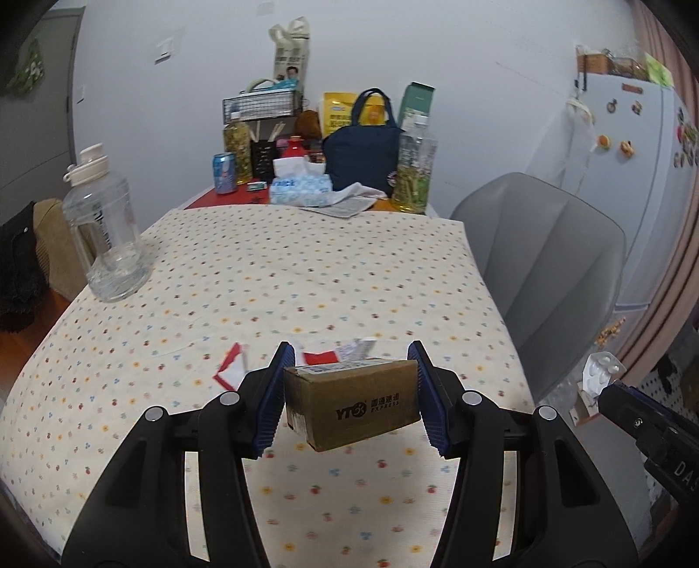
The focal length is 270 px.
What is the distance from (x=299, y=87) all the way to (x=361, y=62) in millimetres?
242

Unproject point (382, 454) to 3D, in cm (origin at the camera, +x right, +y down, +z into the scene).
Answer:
(2.6, 14.1, 18.3)

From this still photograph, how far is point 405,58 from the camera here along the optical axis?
70.1cm

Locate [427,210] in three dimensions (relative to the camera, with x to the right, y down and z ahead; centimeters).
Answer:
(19.8, -17.5, 64.5)

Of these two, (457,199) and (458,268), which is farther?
(457,199)

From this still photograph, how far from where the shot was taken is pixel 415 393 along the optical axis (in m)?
0.097

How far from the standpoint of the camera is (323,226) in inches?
20.04

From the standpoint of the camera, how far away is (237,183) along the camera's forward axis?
0.741m

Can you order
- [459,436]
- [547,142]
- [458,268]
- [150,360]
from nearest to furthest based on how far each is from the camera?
[459,436] < [150,360] < [458,268] < [547,142]

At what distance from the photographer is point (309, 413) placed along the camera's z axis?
0.255ft

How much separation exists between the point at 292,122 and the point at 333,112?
0.171 m

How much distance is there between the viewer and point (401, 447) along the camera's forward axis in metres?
0.188

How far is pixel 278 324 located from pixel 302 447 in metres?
0.145

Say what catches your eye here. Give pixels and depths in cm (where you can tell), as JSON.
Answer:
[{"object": "tall clear bottle", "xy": [415, 164]}, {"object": "small brown cardboard parcel box", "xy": [352, 404], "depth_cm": 8.3}, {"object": "cream cap", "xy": [90, 170]}, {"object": "blue tissue pack", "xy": [299, 188], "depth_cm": 55.7}, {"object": "navy fabric tote bag", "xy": [361, 153], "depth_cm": 61.6}]

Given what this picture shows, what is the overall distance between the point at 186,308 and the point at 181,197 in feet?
3.205

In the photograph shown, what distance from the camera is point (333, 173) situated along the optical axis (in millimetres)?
650

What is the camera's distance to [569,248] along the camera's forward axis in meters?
0.443

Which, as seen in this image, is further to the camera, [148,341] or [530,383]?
[530,383]
